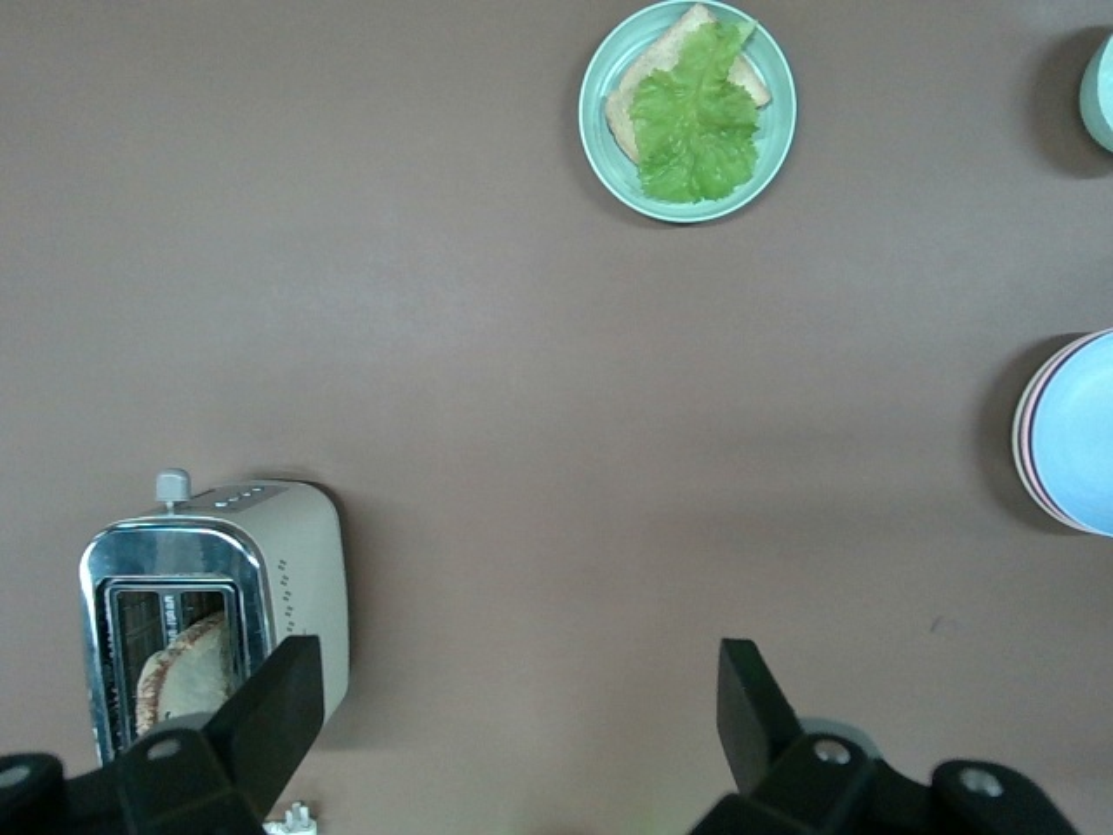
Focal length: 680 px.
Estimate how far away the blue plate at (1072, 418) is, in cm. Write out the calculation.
Real span: about 14.8 cm
Edges: (1072, 355), (1072, 517)
Span in pixels = 517 - 355 = 162 px
Depth = focal length * real span / span in pixels = 680 * 14.8 / 162 = 62.1 cm
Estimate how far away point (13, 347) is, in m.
0.683
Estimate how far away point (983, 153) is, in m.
0.636
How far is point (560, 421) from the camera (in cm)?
67.2
